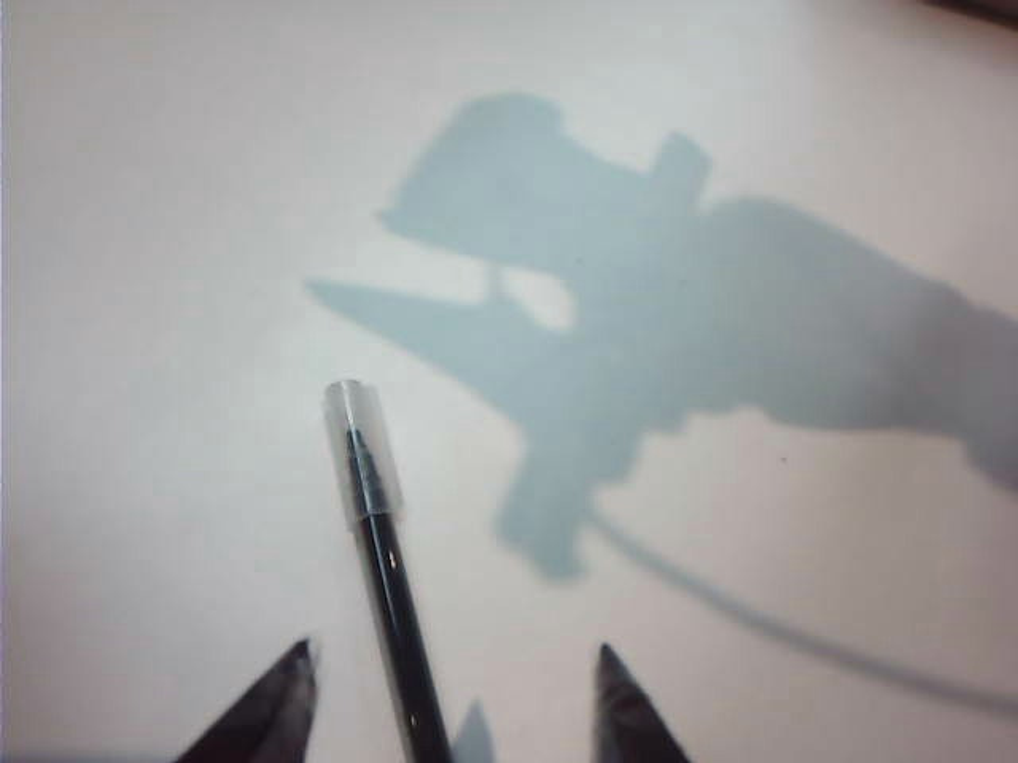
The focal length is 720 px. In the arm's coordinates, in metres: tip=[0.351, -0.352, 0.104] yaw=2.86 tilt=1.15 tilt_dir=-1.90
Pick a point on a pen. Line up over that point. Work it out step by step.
Pen: pixel (366, 468)
Going straight down, the gripper lands at: (441, 755)
Offset right in the picture ≈ -0.024 m
Offset up in the picture ≈ 0.061 m
Picture right, in the arm's axes = (cos(yaw), sin(yaw)) = (cos(2.86), sin(2.86)) = (-0.961, 0.278)
Picture up, in the arm's axes = (-sin(yaw), cos(yaw)) = (-0.278, -0.961)
Move = offset right · picture right + offset up · picture up = -0.024 · (-0.961, 0.278) + 0.061 · (-0.278, -0.961) = (0.006, -0.065) m
Target = tip + move = (0.351, -0.352) + (0.006, -0.065) = (0.357, -0.417) m
Length of the move = √(0.006² + (-0.065)²) = 0.065 m
Lined up to begin with (within 0.02 m)? 0.065 ≥ 0.02, so no
